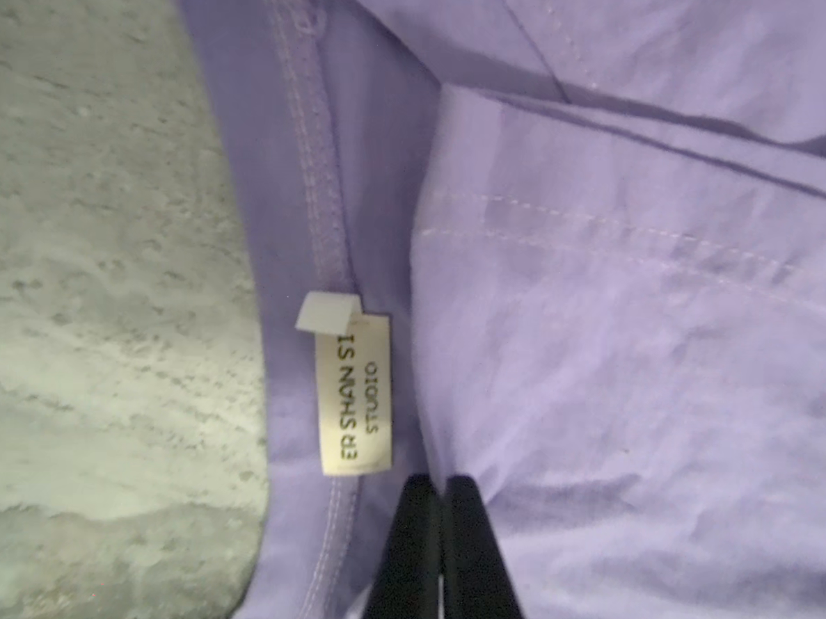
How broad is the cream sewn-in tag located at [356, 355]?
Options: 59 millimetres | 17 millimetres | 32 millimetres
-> 17 millimetres
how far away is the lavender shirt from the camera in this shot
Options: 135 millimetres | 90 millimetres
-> 90 millimetres
